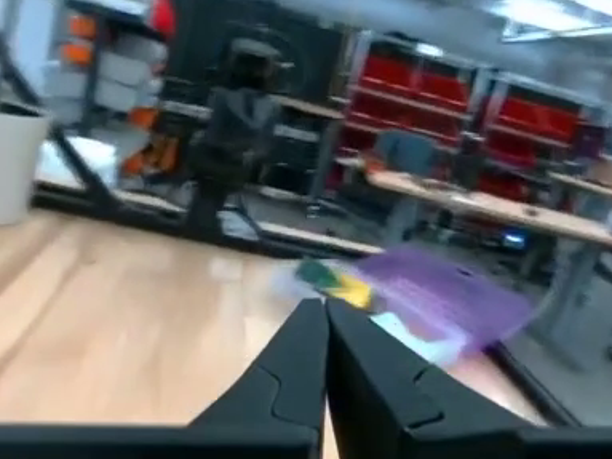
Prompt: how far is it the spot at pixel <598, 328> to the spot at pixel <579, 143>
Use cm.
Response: 164.1 centimeters.

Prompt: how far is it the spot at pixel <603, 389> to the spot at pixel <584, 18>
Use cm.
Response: 373.7 centimeters.

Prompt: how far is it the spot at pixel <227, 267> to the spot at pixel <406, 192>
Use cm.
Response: 188.4 centimeters.

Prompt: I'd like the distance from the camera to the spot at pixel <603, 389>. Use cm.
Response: 276.3 centimeters.

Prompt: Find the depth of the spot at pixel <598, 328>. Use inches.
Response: 141.0 inches.

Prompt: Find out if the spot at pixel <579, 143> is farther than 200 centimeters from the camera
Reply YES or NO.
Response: YES.

